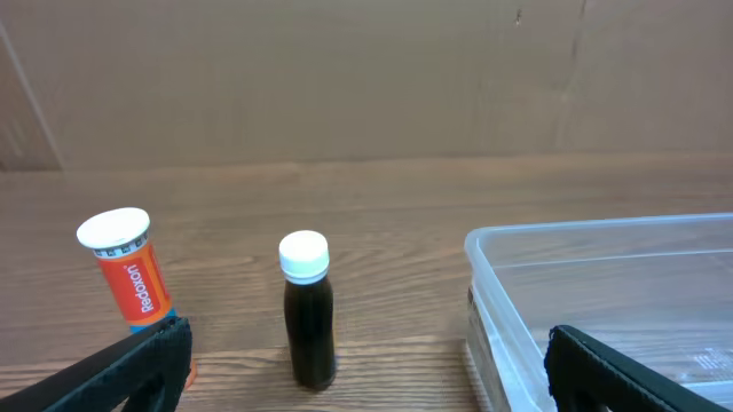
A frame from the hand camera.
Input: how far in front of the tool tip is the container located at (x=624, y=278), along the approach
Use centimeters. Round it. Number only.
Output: 17
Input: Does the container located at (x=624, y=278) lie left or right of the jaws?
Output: right
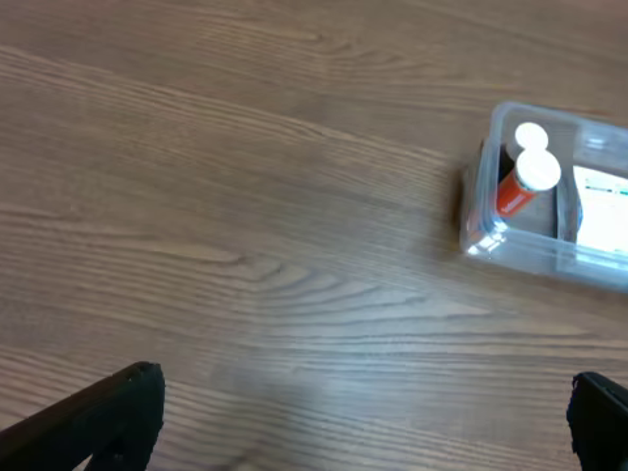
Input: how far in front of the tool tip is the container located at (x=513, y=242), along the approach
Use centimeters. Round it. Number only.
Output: 26
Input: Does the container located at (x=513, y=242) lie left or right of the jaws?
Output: right
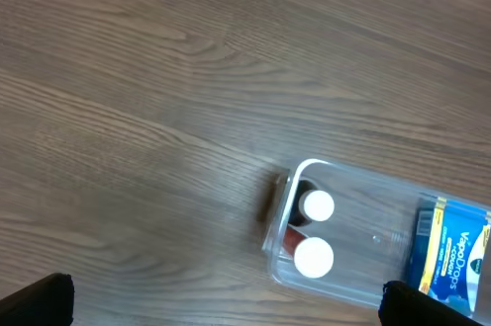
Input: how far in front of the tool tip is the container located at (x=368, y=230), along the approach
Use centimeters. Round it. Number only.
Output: 29
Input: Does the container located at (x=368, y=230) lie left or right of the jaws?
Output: right
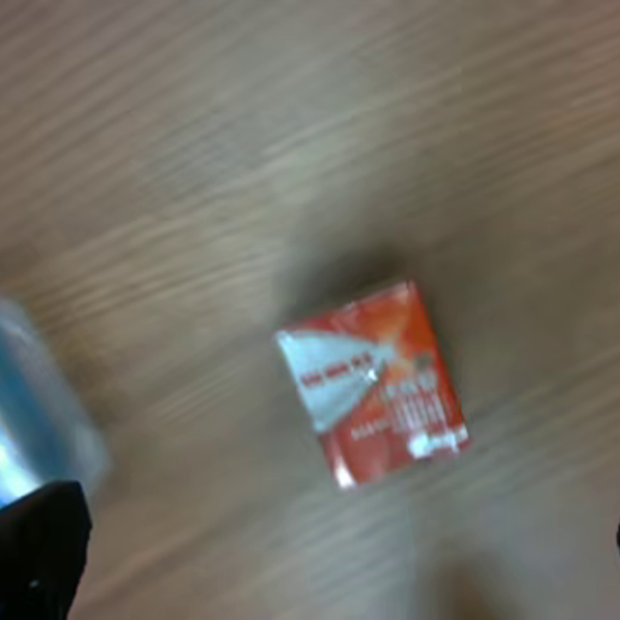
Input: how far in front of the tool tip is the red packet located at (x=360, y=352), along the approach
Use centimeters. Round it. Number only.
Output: 16
